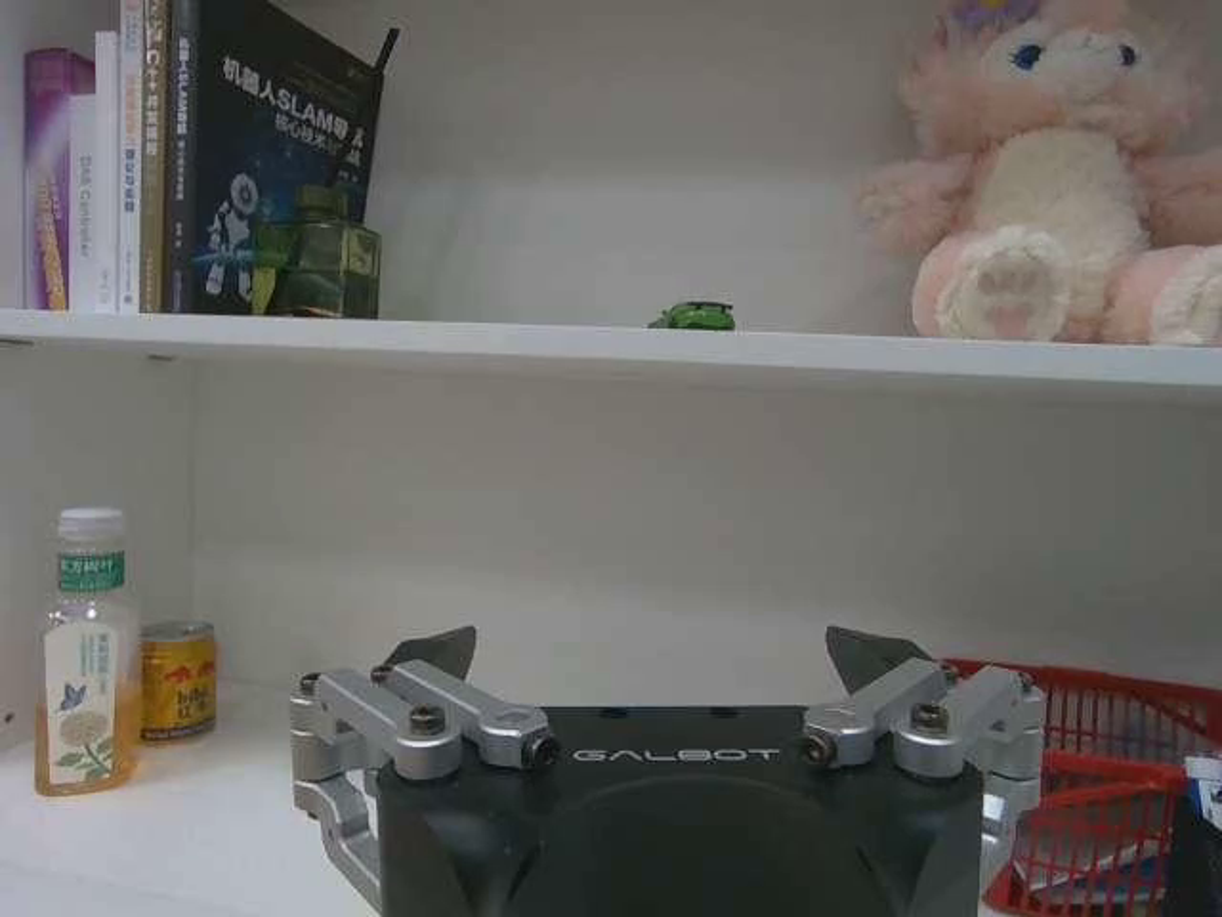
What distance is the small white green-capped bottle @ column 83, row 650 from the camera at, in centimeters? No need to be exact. 53
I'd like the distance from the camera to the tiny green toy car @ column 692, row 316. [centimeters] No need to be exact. 45
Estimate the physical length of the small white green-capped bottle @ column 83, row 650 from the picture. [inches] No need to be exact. 8
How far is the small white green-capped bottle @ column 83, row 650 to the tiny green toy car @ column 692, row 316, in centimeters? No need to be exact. 48
